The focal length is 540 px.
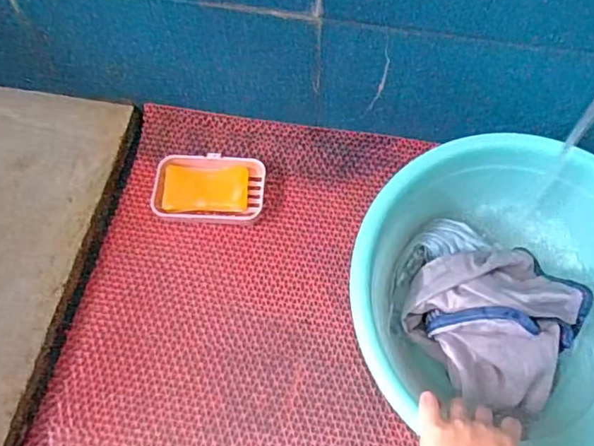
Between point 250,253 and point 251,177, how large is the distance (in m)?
0.096

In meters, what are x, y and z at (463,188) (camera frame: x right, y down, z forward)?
(0.196, -0.041, 0.622)

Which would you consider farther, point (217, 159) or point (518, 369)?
point (217, 159)

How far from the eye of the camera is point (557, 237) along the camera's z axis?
615mm

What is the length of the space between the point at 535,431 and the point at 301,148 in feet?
1.372

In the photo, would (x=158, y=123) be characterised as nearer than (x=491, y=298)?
No

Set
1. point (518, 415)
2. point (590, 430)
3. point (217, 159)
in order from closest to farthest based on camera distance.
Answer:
1. point (590, 430)
2. point (518, 415)
3. point (217, 159)

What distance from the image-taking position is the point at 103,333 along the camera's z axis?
63.6 centimetres

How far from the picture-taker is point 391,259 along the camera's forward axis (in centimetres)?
57.8

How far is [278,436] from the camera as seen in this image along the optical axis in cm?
58.7

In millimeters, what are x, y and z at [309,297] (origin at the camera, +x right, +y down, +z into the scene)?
(16, 86, 644)

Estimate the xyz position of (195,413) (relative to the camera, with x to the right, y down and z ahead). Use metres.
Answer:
(-0.106, 0.201, 0.604)

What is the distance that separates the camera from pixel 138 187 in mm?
700

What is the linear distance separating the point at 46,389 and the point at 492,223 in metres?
0.525

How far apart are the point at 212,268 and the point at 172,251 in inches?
2.10

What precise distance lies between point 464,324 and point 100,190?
0.453 meters

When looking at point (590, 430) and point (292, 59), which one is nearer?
point (590, 430)

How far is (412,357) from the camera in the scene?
573 millimetres

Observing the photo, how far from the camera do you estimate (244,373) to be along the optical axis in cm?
61.5

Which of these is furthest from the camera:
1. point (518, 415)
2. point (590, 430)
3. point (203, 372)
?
point (203, 372)

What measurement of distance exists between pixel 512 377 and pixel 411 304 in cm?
12.3

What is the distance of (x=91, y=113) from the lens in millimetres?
702

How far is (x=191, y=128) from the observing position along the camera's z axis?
710 millimetres
